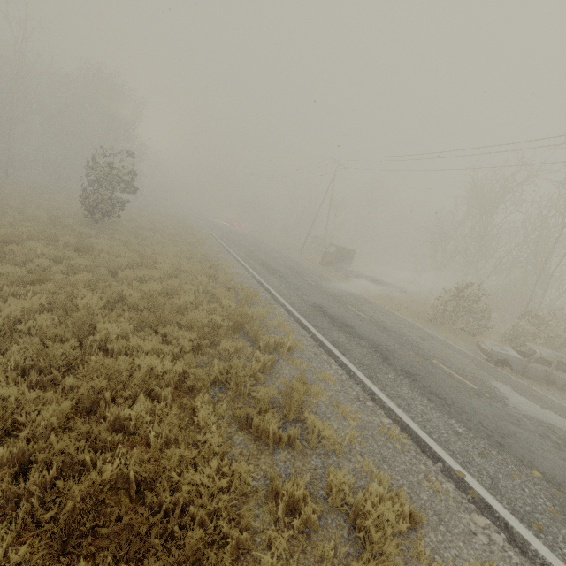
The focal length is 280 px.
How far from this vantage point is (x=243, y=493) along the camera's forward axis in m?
3.69

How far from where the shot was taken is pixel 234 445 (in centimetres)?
441

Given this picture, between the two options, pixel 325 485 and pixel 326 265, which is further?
pixel 326 265

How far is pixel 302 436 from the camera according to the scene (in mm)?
4871

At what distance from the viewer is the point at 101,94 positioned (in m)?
32.0

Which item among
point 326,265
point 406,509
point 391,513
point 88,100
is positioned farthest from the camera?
point 88,100

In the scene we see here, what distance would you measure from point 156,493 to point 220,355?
3620mm

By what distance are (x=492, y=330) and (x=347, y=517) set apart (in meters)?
18.5

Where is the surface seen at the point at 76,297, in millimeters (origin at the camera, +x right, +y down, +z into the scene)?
(-5302, 375, 7266)

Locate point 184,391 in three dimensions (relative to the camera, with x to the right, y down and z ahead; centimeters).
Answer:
(-190, 209, 546)

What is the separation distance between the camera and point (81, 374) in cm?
491

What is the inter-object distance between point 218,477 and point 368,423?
3.32 metres

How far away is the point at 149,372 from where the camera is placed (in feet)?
16.9

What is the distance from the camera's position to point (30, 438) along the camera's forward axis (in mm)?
3438

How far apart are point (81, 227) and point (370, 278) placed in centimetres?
1974

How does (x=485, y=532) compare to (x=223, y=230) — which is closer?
(x=485, y=532)

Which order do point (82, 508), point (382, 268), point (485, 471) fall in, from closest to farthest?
point (82, 508)
point (485, 471)
point (382, 268)

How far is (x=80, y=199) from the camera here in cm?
1691

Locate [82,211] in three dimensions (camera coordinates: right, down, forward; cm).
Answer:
(-1415, -503, 1998)

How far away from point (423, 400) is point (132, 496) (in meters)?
6.17

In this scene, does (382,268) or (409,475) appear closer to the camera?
(409,475)
